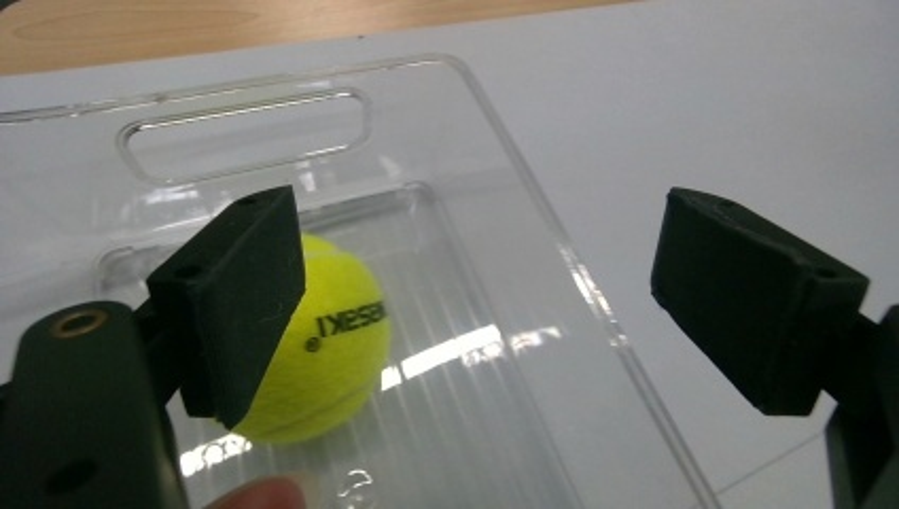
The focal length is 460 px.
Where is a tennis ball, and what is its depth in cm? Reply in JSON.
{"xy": [323, 374], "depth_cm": 13.0}
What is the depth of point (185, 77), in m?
0.25
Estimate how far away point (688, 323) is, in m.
0.09
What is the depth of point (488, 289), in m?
0.21
